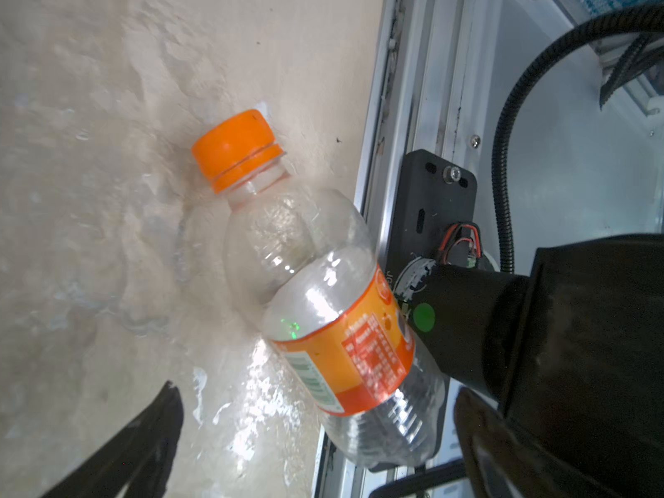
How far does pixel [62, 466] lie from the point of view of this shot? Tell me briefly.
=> The camera is 107 millimeters from pixel [62, 466].
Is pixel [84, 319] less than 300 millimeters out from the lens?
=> yes
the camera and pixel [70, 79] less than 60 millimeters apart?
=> no
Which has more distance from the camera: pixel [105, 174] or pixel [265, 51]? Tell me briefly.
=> That's pixel [265, 51].
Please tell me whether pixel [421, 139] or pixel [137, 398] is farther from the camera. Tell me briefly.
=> Pixel [421, 139] is the farther one.
